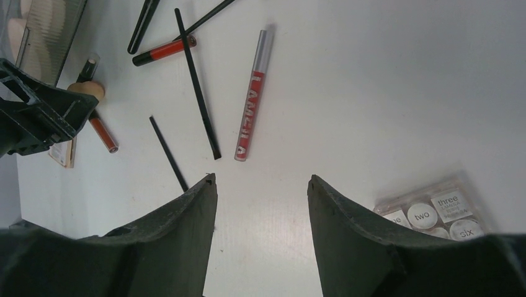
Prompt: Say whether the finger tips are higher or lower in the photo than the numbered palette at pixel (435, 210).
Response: higher

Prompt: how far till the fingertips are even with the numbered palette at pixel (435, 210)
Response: about 0.7 centimeters

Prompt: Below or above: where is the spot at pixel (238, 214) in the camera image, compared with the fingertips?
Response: below

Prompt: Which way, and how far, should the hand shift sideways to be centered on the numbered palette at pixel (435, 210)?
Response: right by 12.8 centimeters

